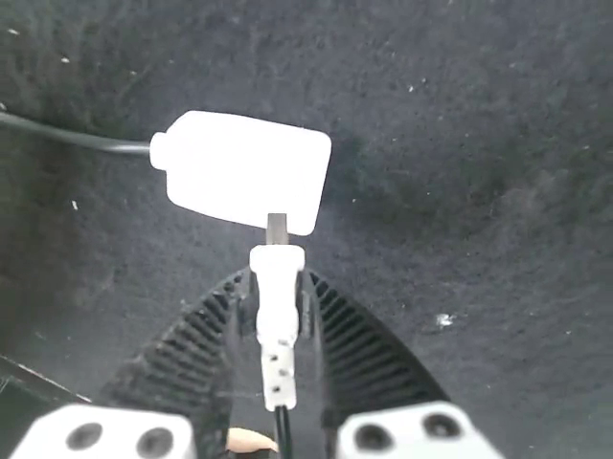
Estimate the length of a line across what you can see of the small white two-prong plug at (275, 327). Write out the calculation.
Physical size ≈ 1.2 cm
Edge pixels: (256, 327), (299, 327)
Size in pixels = 299 - 256 = 43 px
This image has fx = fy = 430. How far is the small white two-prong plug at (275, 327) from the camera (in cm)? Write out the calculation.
Distance from the camera = focal length * physical size / size in pixels = 430 * 1.2 / 43 = 12.0 cm
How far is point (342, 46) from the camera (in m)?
0.122
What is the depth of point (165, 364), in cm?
9.1
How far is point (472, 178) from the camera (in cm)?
14.4
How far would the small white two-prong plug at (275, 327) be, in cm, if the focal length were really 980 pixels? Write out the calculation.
Distance from the camera = focal length * physical size / size in pixels = 980 * 1.2 / 43 = 27.3 cm
